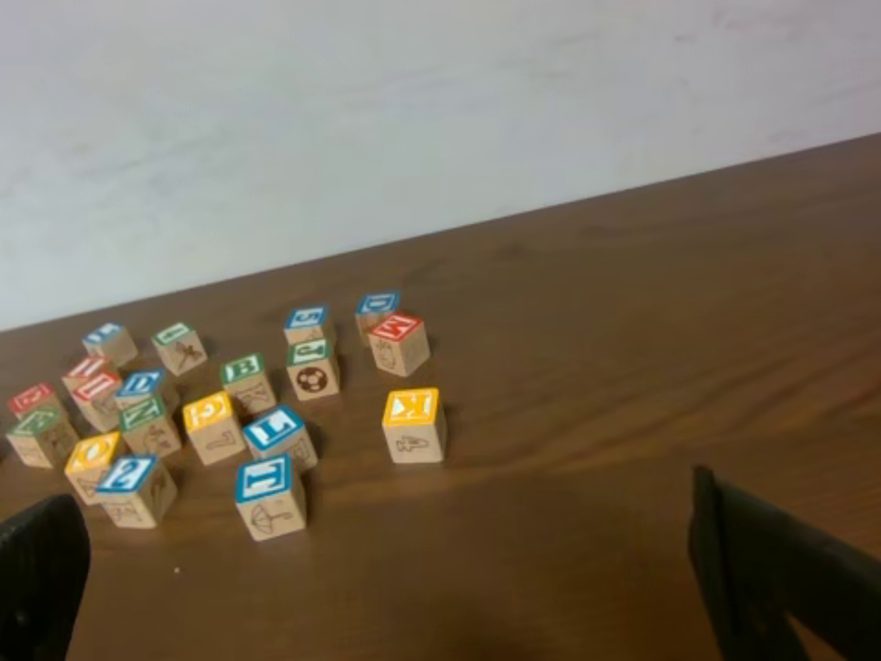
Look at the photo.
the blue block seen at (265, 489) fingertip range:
0.227m.
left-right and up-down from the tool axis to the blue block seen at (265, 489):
0.058m left, 0.133m down.
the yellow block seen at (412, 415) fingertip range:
0.237m.
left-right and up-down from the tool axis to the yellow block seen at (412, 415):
0.019m right, 0.111m down.
